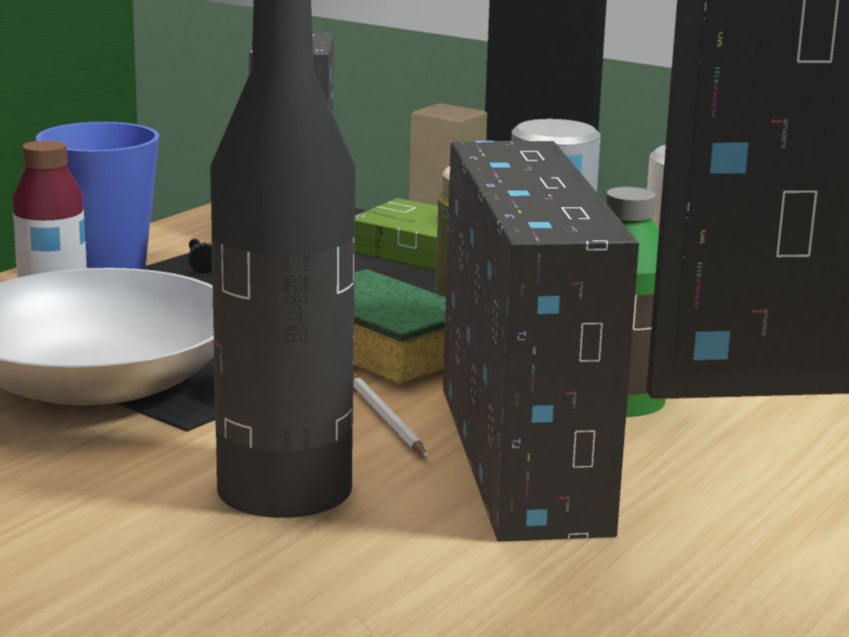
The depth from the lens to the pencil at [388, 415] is 992 mm.
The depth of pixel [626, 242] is 807 mm.
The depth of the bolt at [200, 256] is 1243 mm.
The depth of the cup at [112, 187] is 1189 mm.
